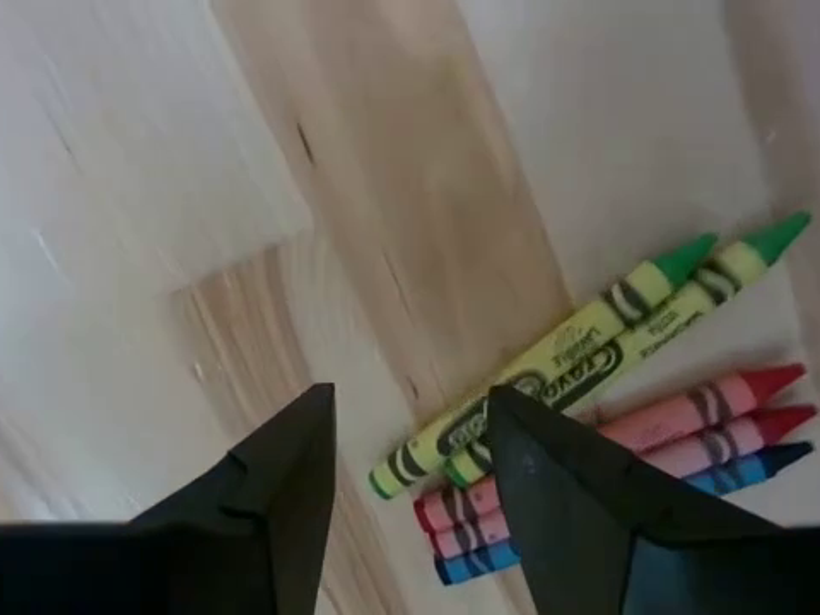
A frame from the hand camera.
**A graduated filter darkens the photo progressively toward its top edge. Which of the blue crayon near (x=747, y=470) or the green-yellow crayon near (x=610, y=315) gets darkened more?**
the green-yellow crayon

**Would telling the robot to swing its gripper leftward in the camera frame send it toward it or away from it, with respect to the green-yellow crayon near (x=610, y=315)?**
away from it

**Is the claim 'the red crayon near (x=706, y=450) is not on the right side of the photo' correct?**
no

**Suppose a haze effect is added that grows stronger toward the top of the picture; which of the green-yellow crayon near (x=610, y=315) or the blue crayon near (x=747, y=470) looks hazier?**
the green-yellow crayon

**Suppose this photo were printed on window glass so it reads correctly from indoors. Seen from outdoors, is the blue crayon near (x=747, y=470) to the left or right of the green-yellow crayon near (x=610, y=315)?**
left

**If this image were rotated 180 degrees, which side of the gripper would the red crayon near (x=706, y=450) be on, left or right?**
left

